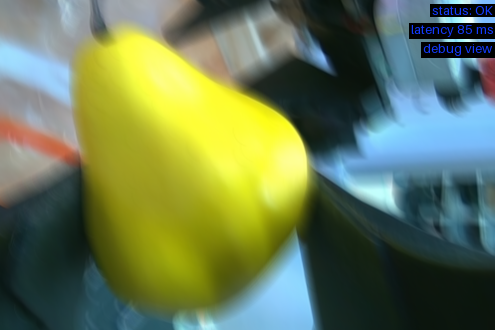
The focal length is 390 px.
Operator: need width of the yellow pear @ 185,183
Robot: 66 millimetres
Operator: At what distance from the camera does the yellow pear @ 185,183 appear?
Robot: 100 millimetres
